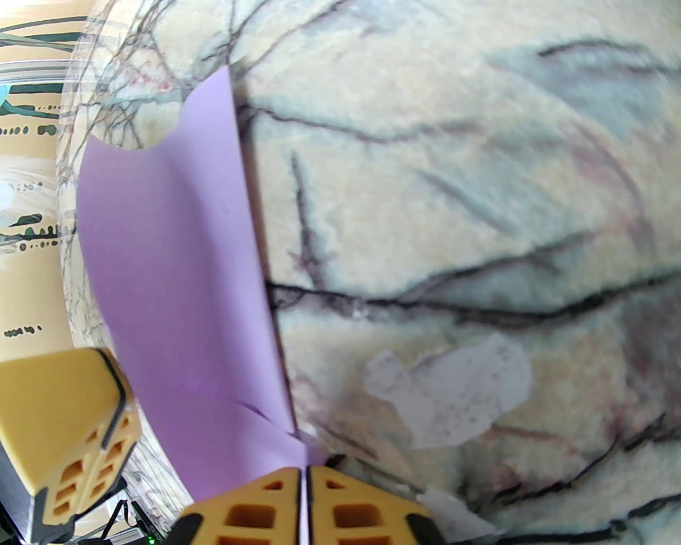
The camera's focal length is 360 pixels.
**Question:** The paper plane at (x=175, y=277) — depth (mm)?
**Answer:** 115

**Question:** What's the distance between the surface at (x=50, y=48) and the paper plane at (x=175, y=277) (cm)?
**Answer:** 62.2

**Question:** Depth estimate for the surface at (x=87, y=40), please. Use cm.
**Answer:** 28.3

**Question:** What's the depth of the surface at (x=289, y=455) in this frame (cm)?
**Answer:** 9.9

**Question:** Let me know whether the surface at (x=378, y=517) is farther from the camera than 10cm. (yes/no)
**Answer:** No.

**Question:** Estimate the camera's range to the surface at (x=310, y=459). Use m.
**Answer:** 0.093

